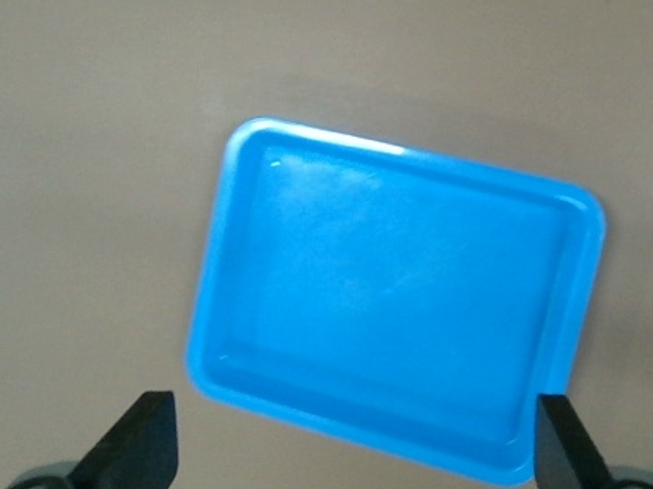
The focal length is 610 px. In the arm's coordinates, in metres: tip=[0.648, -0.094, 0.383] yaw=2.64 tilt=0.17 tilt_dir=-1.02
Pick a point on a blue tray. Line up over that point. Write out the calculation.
Blue tray: pixel (394, 299)
Going straight down, the gripper lands at: (447, 263)
Error right in the picture ~ -0.049 m
Error up in the picture ~ -0.033 m
Picture right, in the arm's axes = (cos(yaw), sin(yaw)) = (cos(2.64), sin(2.64)) = (-0.877, 0.481)
Picture up, in the arm's axes = (-sin(yaw), cos(yaw)) = (-0.481, -0.877)
Move = error right * picture right + error up * picture up = -0.049 * (-0.877, 0.481) + (-0.033) * (-0.481, -0.877) = (0.059, 0.005) m
Goal = tip + move = (0.648, -0.094) + (0.059, 0.005) = (0.707, -0.089) m
Length of the move = sqrt(0.059**2 + 0.005**2) = 0.059 m
Already lined up (within 0.02 m)? 0.059 >= 0.02, so no
